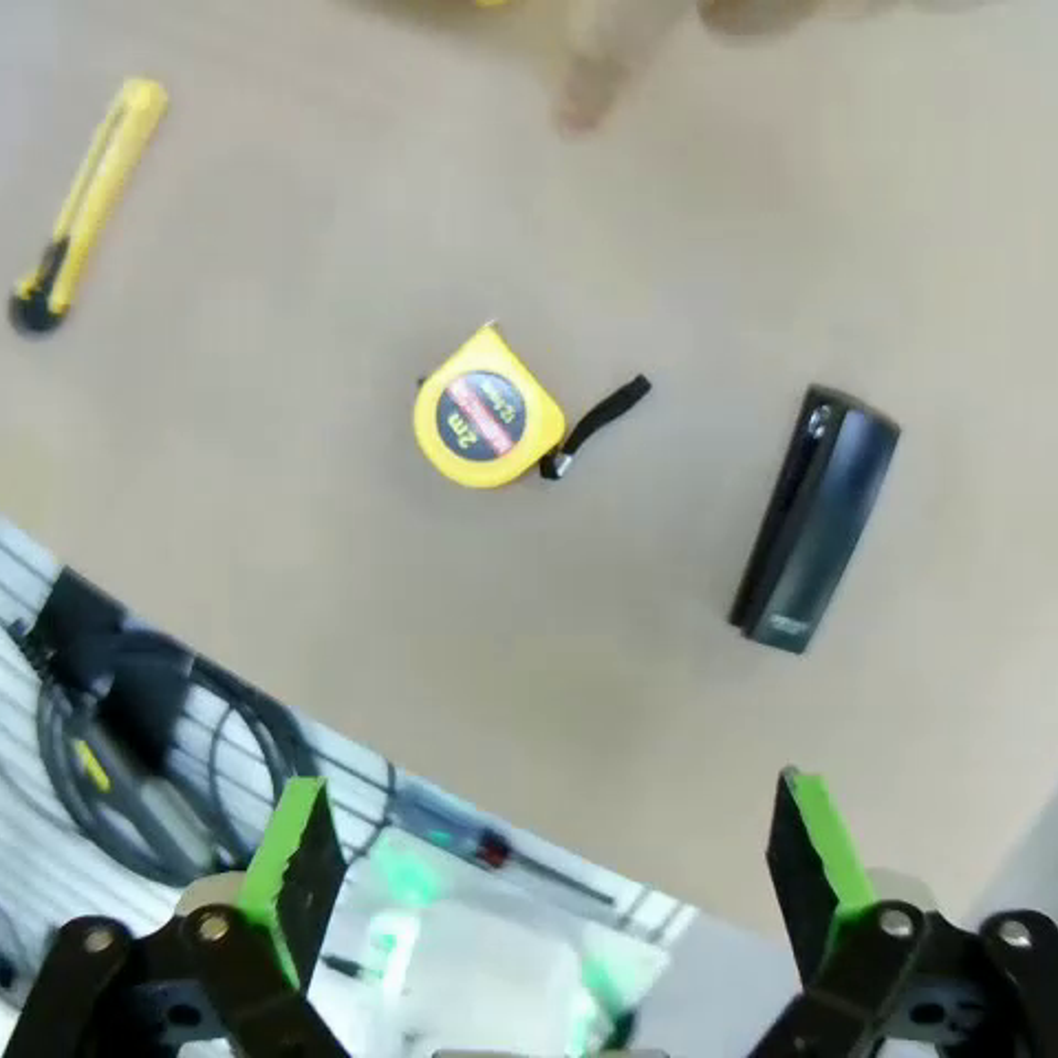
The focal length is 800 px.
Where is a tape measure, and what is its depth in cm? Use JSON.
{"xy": [490, 424], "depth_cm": 34.1}
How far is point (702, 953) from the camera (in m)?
1.417
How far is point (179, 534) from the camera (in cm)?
37.4
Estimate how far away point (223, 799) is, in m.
0.553
